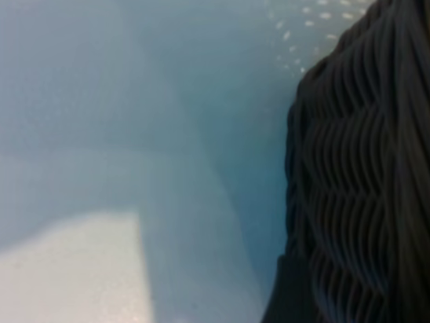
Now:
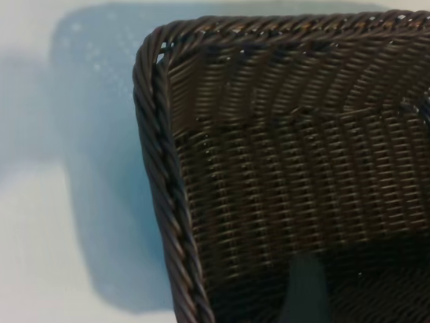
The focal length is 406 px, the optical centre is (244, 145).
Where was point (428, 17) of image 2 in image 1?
out of view
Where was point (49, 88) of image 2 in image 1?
out of view
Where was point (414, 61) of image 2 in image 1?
out of view
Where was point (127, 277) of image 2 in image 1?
out of view
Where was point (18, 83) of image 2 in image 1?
out of view
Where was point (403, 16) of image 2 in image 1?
out of view
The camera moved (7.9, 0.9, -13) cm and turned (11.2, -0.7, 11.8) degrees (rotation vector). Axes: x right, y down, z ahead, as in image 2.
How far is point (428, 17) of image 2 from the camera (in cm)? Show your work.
Same point in image 1: out of view, so can't triangulate
Estimated depth ~ 22.9 cm
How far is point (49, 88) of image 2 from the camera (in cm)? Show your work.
Same point in image 1: out of view, so can't triangulate
Estimated depth ~ 22.3 cm
